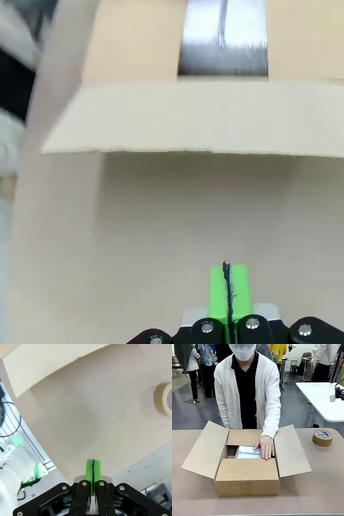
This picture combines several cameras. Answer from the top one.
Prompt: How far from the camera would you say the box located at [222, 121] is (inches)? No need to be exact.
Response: Depth: 12 in.

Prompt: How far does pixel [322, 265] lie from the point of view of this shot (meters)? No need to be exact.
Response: Approximately 0.38 m.

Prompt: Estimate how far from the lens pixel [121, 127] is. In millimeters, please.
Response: Somewhere near 318 mm.

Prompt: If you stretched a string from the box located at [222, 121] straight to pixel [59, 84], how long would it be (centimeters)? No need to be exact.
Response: Straight line: 36 cm.

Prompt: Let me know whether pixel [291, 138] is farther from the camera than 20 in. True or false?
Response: false

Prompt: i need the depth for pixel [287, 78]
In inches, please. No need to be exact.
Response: About 14 in from the camera.

